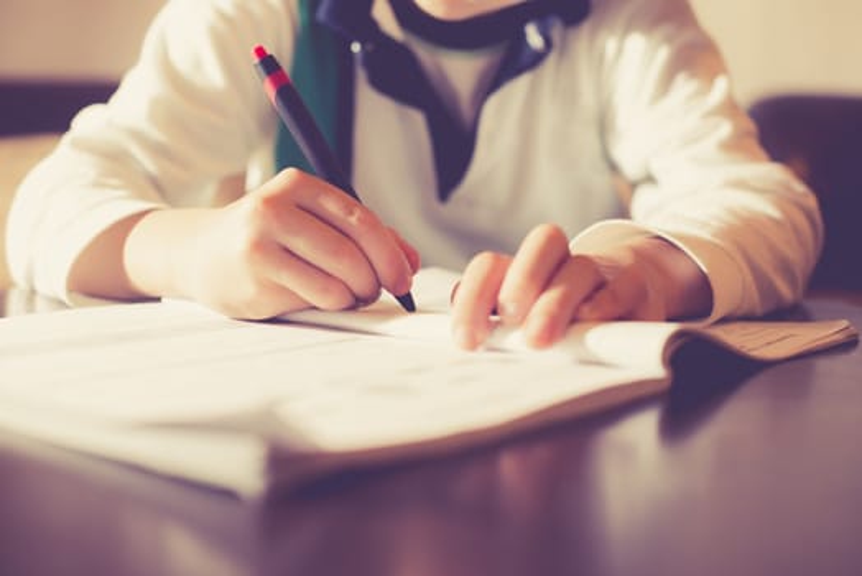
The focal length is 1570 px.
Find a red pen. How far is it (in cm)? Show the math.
Pixel: (305, 132)
Edges: (255, 46), (413, 310)
Size in pixels = sqrt((413 - 255)^2 + (310 - 46)^2) = 308 px
True size ≈ 13.3 cm
Distance = focal length * true size / size in pixels = 1570 * 13.3 / 308 = 67.8 cm
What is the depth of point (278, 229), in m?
0.628
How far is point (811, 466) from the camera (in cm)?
48.9
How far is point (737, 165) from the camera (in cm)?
87.9
